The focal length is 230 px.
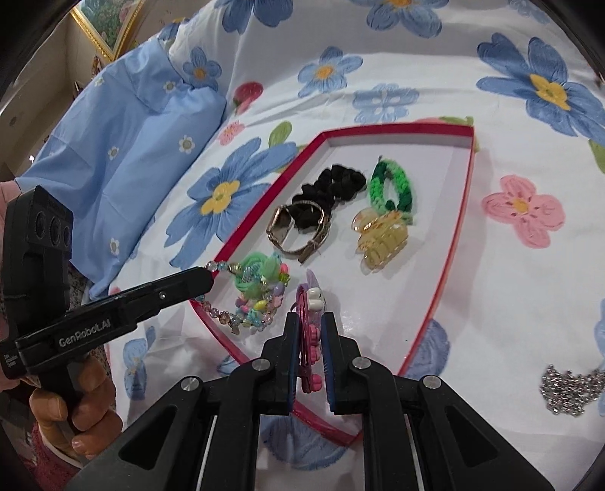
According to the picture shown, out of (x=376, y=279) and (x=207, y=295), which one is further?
(x=207, y=295)

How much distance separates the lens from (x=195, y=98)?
19.33 inches

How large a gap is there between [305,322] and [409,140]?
0.239m

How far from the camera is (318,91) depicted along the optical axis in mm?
357

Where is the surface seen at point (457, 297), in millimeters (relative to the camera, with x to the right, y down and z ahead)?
(98, 25, 128)

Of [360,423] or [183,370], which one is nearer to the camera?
[360,423]

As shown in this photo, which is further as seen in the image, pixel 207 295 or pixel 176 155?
pixel 176 155

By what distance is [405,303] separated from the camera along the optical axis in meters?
0.144

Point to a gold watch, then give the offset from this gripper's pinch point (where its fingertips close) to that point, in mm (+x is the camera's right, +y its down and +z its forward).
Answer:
(298,230), offset (-10, -66, 111)

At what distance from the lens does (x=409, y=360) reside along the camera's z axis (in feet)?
0.365

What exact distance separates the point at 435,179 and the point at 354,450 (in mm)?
228

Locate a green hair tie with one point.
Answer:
(253,275)

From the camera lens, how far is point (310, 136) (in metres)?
0.335

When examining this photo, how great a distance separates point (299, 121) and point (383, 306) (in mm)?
367

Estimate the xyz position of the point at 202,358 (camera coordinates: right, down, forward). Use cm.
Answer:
(-9.5, 9.0, 18.1)

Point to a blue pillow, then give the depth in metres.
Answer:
(125,150), 0.494 metres

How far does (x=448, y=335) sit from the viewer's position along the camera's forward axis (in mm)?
118

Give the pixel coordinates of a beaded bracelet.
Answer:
(242, 317)

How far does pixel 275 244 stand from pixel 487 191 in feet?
0.690

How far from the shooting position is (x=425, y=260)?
154 millimetres

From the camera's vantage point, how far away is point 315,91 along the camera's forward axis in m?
0.362

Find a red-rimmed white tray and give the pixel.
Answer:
(467,151)

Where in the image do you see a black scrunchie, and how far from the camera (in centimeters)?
(333,181), 23.9 centimeters
